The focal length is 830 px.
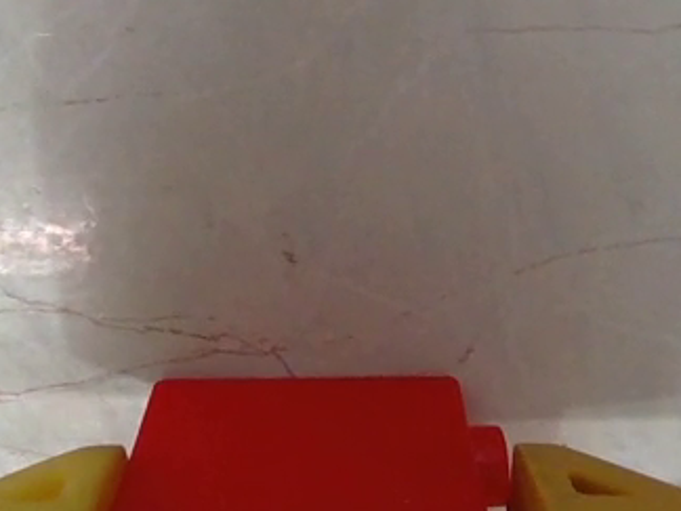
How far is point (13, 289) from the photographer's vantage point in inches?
3.98

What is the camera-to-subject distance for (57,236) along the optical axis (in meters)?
0.097

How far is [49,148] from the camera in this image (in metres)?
0.092

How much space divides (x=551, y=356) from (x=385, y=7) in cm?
4.8

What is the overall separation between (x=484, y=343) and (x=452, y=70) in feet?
0.114

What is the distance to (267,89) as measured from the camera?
0.089 meters

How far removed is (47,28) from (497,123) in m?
0.050

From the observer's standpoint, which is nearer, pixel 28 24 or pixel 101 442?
pixel 28 24

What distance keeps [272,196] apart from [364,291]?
0.054ft

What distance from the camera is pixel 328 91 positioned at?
3.50 inches

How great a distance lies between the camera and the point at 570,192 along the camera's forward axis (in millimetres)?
94

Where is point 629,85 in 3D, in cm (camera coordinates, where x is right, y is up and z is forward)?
(3.1, 1.8, 8.8)

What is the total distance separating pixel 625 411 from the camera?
0.108 m

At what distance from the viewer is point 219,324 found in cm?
10.3

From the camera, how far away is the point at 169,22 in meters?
0.085

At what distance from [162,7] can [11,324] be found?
0.150ft

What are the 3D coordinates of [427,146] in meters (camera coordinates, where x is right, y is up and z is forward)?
(0.010, 0.012, 0.092)

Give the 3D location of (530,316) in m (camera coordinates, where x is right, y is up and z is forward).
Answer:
(0.023, -0.007, 0.102)
